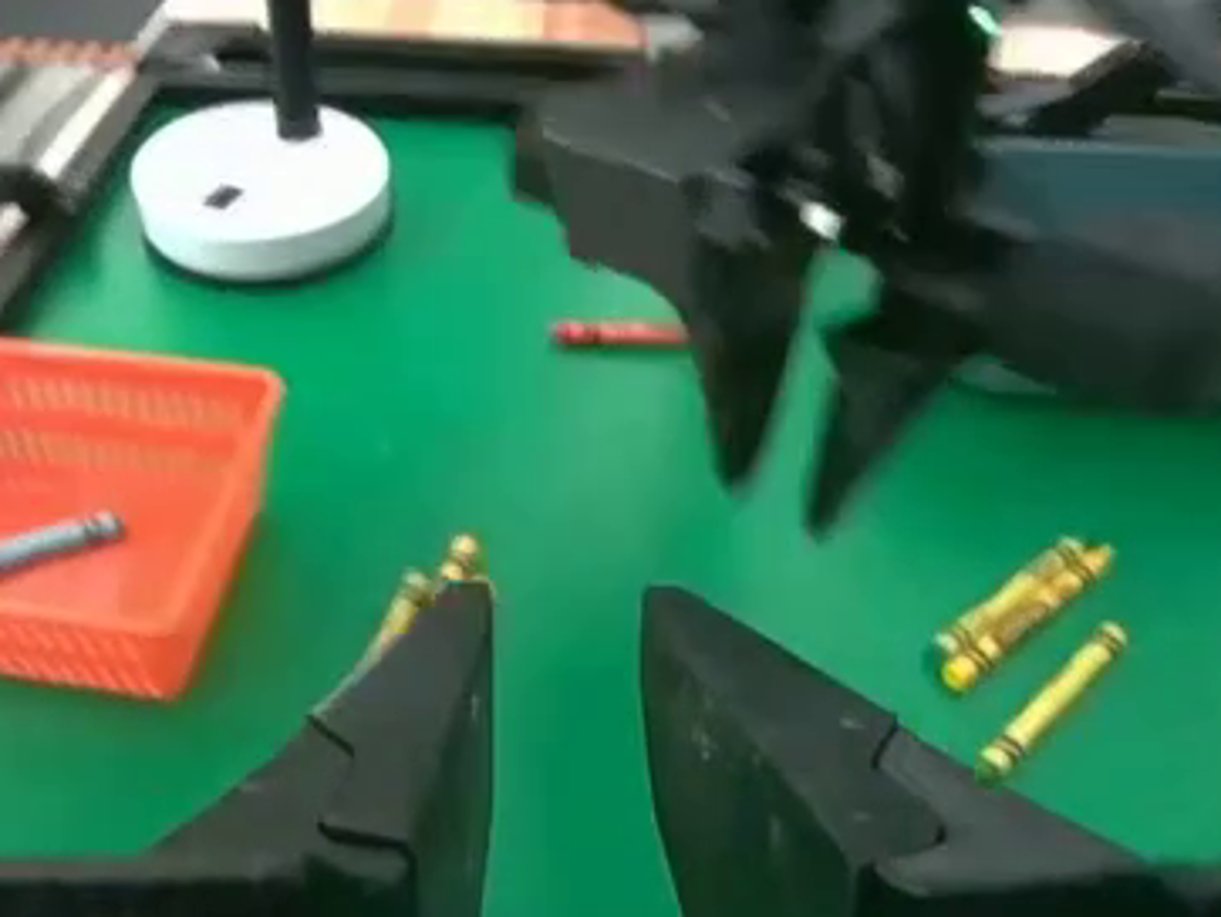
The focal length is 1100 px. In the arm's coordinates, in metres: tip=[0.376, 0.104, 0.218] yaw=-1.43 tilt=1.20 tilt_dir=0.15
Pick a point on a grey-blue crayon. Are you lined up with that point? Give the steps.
Grey-blue crayon: at (15, 547)
Spot straight below the gripper: below the picture
Error right in the picture: about -0.178 m
Error up in the picture: about 0.194 m
Picture right, in the arm's axes = (cos(yaw), sin(yaw)) = (cos(-1.43), sin(-1.43)) = (0.140, -0.990)
Picture up, in the arm's axes = (-sin(yaw), cos(yaw)) = (0.990, 0.140)
Move = error right * picture right + error up * picture up = -0.178 * (0.140, -0.990) + 0.194 * (0.990, 0.140) = (0.167, 0.203) m
Target = tip + move = (0.376, 0.104) + (0.167, 0.203) = (0.543, 0.307) m
Distance to move = sqrt(0.167^2 + 0.203^2) = 0.263 m
Lined up (within 0.02 m)? 0.263 >= 0.02, so no
